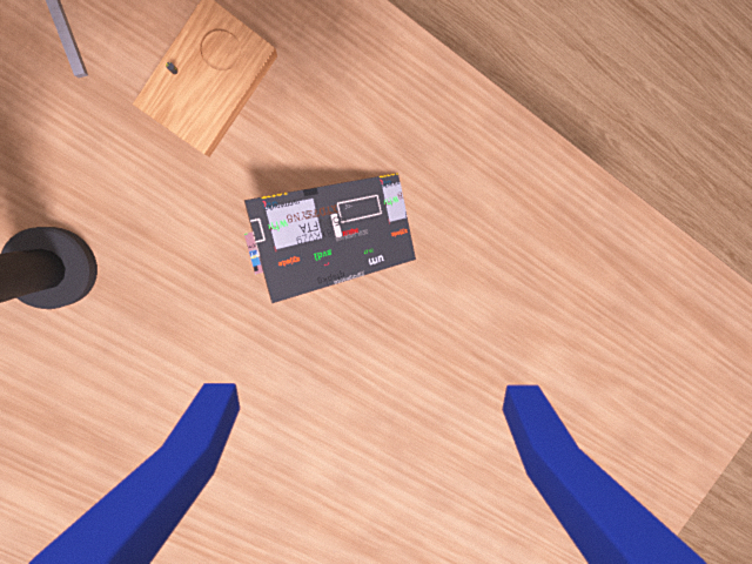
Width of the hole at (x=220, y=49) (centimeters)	4 cm
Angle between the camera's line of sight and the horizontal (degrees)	79°
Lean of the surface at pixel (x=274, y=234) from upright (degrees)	66°
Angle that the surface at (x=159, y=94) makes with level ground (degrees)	0°
